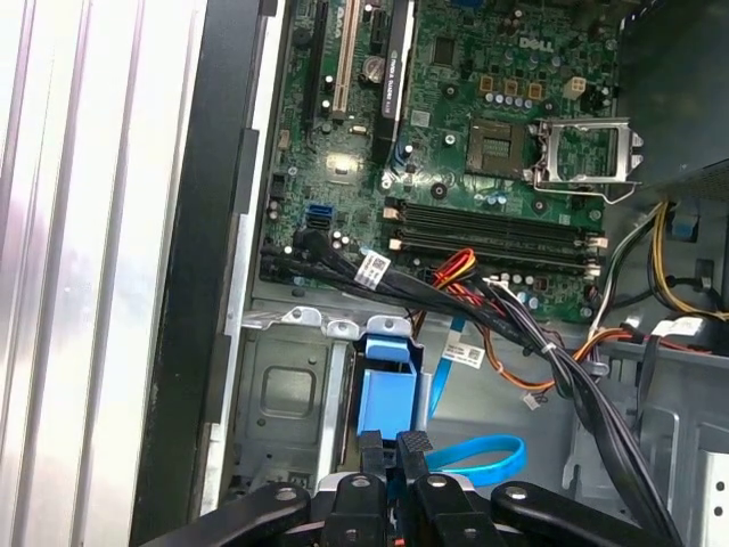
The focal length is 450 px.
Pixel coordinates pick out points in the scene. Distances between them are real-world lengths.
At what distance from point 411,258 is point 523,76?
0.524 feet

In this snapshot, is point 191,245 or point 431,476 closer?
point 431,476

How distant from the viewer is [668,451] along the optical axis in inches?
9.67

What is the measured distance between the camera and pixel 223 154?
16.0 centimetres

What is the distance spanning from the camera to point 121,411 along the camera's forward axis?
0.324 meters

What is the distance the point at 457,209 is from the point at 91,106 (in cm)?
27.9

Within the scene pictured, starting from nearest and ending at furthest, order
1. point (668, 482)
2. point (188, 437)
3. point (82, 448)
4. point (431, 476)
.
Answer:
point (431, 476) < point (188, 437) < point (668, 482) < point (82, 448)

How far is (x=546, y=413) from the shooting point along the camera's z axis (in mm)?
339

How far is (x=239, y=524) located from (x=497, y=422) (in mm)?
282

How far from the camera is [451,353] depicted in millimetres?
277

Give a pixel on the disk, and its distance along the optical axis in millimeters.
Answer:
[387, 402], 177 millimeters

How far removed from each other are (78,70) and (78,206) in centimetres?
10.2

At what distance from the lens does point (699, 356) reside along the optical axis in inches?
8.82

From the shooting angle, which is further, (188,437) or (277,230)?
(277,230)

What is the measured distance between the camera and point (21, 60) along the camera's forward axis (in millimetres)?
327

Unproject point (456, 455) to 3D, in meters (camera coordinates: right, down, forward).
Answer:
(0.046, 0.086, 0.218)

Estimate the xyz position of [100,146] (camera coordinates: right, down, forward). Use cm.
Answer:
(-19.2, -9.7, 32.9)

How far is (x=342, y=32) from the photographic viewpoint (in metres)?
0.319
